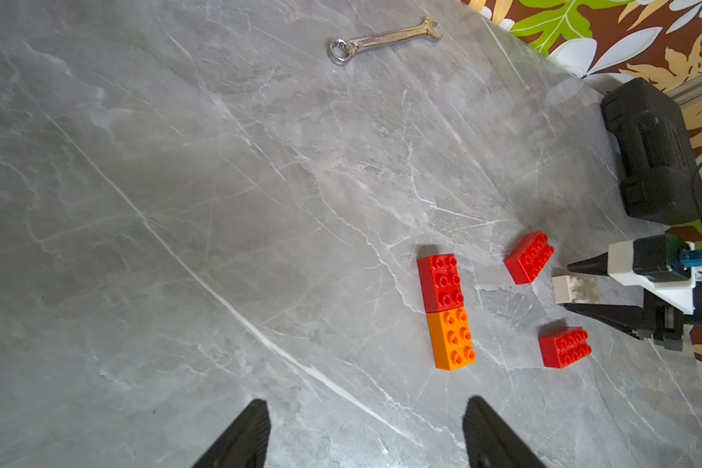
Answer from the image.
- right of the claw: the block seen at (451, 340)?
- Yep
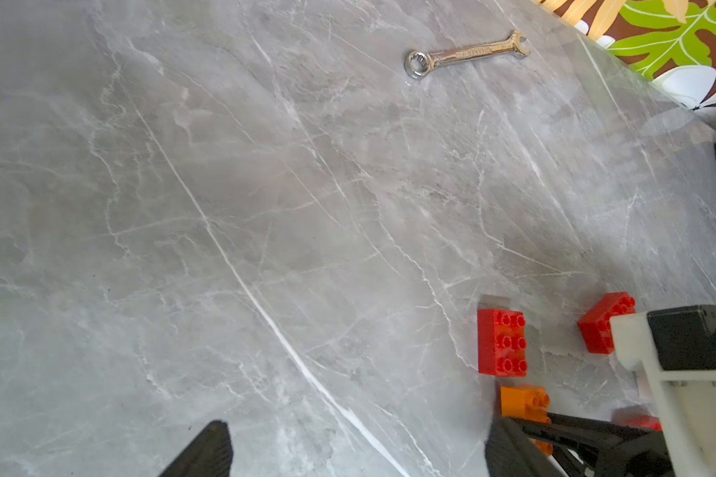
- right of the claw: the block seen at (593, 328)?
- Yep
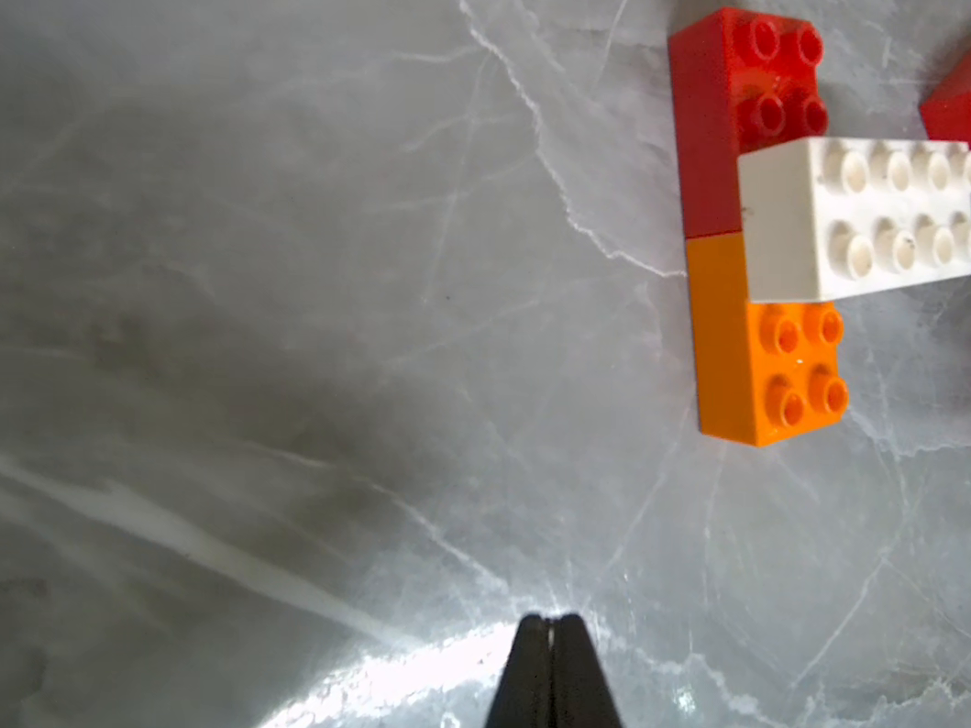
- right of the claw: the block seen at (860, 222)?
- Yep
